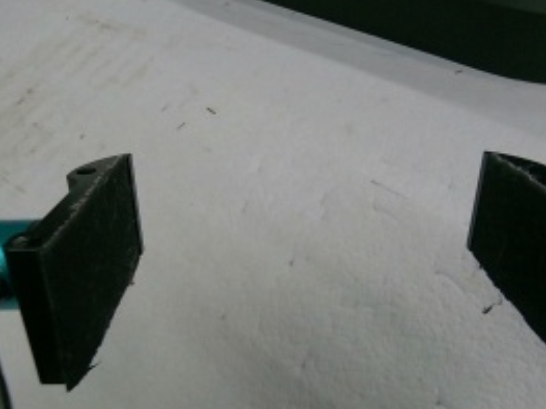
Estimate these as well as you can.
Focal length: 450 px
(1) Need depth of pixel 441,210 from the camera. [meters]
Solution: 0.152m
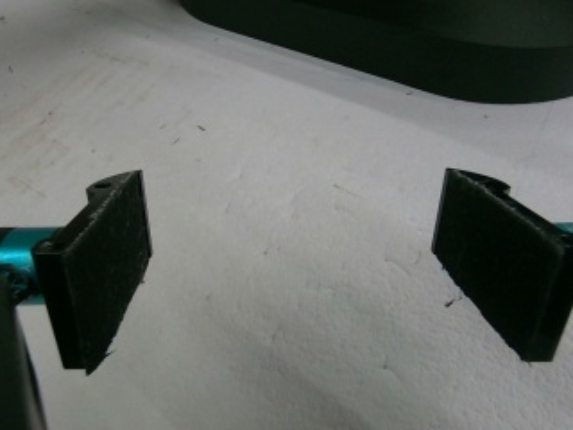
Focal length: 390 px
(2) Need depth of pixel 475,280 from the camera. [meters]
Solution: 0.095m
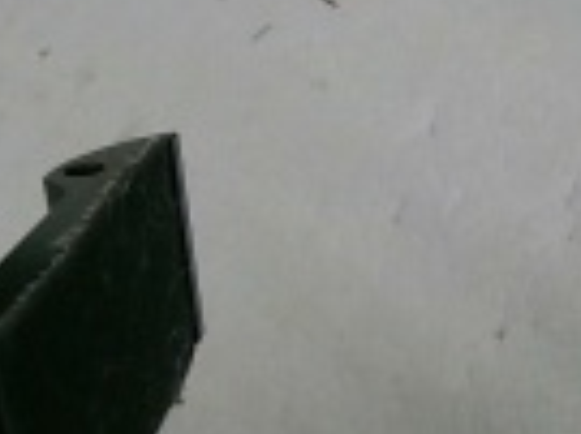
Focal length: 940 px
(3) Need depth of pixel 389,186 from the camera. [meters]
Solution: 0.156m
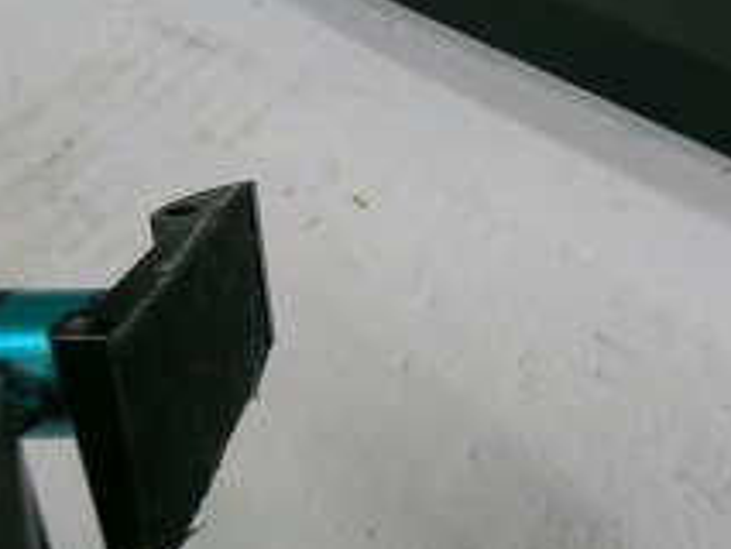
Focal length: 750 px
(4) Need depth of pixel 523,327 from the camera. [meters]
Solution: 0.182m
